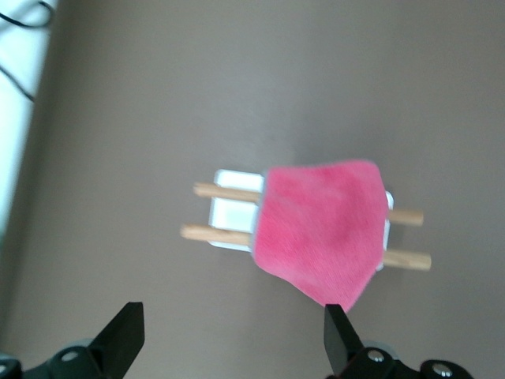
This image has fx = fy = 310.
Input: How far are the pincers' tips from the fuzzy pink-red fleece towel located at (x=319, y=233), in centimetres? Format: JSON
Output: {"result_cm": 13.9}
